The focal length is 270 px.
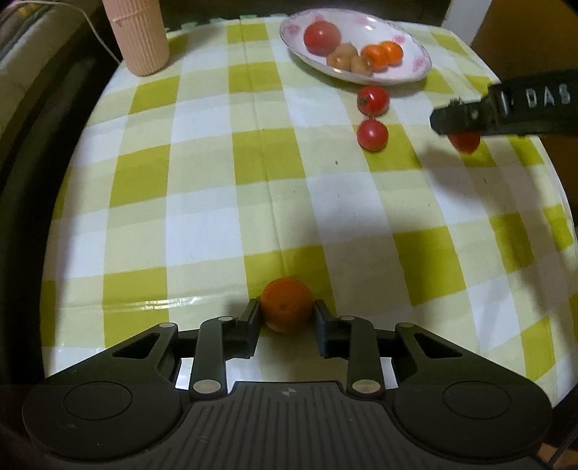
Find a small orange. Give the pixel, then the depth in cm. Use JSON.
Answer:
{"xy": [286, 304], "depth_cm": 13.9}

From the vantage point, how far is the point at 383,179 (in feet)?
0.692

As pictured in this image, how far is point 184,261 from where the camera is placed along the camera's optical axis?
17.7cm

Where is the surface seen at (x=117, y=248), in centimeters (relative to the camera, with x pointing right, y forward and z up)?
(-13.0, 17.7, -0.3)

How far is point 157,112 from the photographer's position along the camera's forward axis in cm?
22.6

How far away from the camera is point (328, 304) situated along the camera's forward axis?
0.570ft

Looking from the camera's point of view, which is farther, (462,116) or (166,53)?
(166,53)

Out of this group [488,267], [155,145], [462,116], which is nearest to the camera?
[462,116]

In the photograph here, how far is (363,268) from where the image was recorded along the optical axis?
18.4cm

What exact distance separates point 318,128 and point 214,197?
0.112 metres

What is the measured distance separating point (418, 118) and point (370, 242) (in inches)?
6.26

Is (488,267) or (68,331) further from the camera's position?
(488,267)

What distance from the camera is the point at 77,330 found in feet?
0.495

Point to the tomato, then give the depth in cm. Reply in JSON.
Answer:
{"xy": [465, 142], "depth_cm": 13.0}

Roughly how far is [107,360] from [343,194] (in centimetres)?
18.6

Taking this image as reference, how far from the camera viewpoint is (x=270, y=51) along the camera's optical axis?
26.6 centimetres

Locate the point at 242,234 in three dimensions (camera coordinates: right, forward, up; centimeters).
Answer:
(-3.1, 18.7, 0.6)

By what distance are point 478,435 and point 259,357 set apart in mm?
140

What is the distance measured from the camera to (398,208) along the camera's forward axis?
202 mm
